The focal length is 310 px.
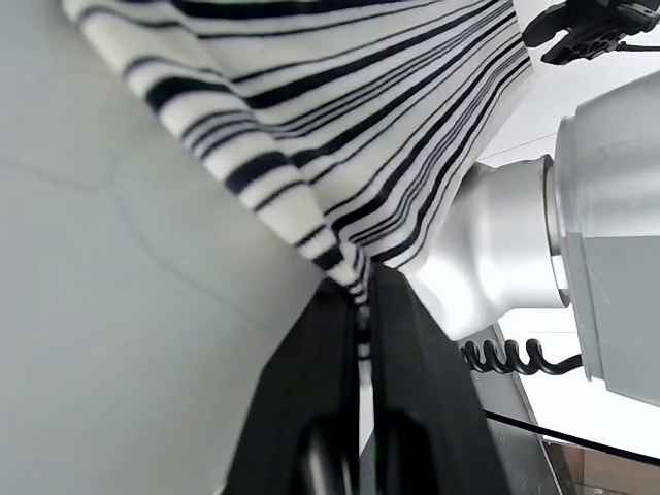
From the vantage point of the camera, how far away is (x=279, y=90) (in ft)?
0.286

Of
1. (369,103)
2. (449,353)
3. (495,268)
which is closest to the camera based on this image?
(449,353)

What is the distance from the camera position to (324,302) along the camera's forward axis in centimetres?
7.3

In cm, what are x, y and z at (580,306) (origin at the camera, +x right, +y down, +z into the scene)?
(10.1, 1.8, 13.2)

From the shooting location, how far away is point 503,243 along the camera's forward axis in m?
0.152

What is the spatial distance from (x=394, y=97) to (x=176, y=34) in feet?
0.246

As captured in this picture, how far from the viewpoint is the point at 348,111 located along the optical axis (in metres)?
0.101

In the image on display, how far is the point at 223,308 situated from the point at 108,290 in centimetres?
2.6

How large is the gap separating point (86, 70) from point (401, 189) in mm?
89

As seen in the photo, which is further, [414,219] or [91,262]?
[414,219]

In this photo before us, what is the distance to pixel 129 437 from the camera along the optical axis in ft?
0.233

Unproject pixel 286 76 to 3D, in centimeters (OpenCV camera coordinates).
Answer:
(-1.6, -5.3, 8.8)

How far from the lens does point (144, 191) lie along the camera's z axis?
7.0 cm

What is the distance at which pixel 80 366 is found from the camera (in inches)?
2.57

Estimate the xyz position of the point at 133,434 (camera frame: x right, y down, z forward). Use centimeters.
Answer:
(-4.8, 3.9, 7.1)

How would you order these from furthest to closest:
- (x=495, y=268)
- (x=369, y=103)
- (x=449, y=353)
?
(x=495, y=268) > (x=369, y=103) > (x=449, y=353)

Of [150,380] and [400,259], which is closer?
[150,380]

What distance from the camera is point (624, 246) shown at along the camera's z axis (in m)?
0.111

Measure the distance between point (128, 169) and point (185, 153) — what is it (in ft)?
0.041

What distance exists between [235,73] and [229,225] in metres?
0.040

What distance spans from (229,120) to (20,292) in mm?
55

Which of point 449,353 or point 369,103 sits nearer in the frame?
point 449,353

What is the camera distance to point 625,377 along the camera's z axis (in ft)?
0.408
